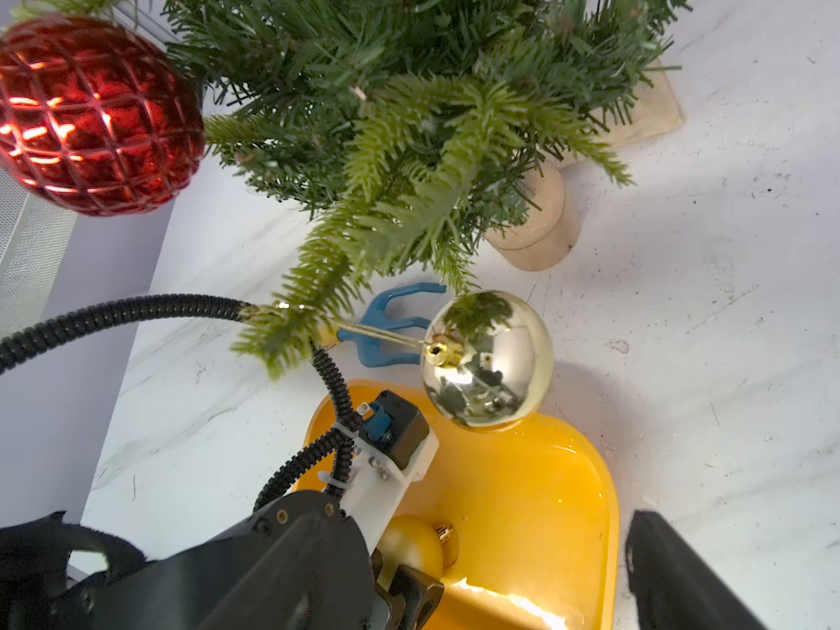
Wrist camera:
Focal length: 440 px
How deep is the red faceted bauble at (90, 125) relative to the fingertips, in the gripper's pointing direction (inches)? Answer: 2.9 inches
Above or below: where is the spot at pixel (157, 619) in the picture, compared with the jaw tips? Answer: Below
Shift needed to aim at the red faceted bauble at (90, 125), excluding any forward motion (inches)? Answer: Left: 4.6 inches, then up: 2.8 inches
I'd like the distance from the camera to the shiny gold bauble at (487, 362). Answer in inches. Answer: 7.4 inches
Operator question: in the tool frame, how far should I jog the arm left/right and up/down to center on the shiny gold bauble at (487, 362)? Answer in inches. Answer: Right: 0.2 inches, then down: 0.9 inches
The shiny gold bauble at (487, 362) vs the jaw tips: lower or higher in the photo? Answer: Higher
